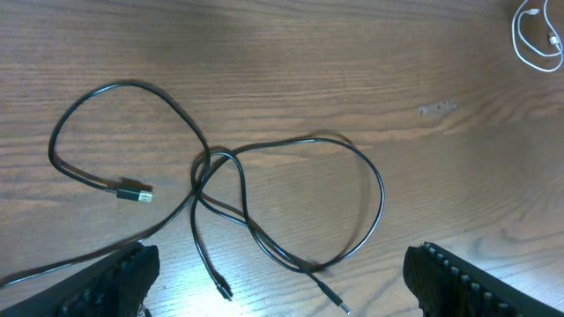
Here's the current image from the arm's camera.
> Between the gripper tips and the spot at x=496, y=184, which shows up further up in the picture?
the spot at x=496, y=184
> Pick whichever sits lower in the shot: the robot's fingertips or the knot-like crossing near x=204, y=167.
the robot's fingertips
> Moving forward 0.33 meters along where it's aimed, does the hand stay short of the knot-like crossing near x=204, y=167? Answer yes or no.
no
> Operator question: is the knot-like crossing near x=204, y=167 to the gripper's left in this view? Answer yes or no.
yes
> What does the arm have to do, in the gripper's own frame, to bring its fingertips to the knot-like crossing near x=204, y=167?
0.091 meters left, 0.081 meters down, 0.219 meters forward
